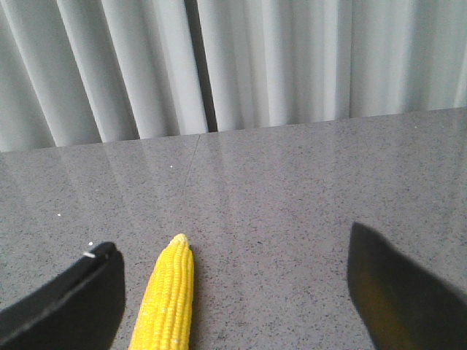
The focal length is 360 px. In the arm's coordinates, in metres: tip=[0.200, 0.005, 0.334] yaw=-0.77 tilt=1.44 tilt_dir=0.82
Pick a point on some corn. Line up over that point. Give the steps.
Corn: pixel (164, 317)
Where the gripper would land: below the image
Gap right in the image ≈ -0.091 m
Gap up in the image ≈ 0.132 m
Image right, in the arm's axes = (cos(yaw), sin(yaw)) = (cos(-0.77), sin(-0.77)) = (0.718, -0.696)
Image up, in the arm's axes = (-sin(yaw), cos(yaw)) = (0.696, 0.718)
Move = gap right · image right + gap up · image up = -0.091 · (0.718, -0.696) + 0.132 · (0.696, 0.718) = (0.027, 0.158) m
Goal = tip + move = (0.200, 0.005) + (0.027, 0.158) = (0.227, 0.163) m
Distance to move = √(0.027² + 0.158²) = 0.160 m
Lined up before the move (within 0.02 m)? 0.160 ≥ 0.02, so no
